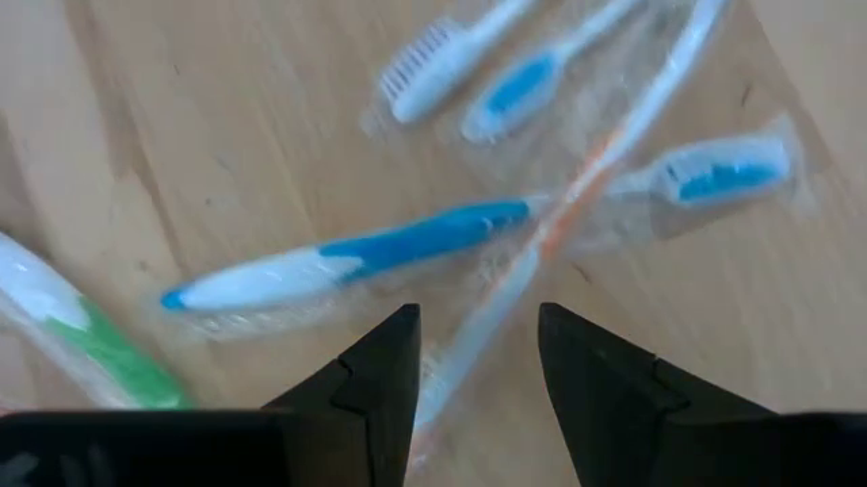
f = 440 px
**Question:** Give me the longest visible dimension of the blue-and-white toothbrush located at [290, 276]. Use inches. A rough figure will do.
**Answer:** Roughly 5 inches

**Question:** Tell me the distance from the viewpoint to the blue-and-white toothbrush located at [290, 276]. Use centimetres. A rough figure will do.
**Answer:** Roughly 13 centimetres

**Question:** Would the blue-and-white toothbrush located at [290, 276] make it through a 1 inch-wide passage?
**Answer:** Yes

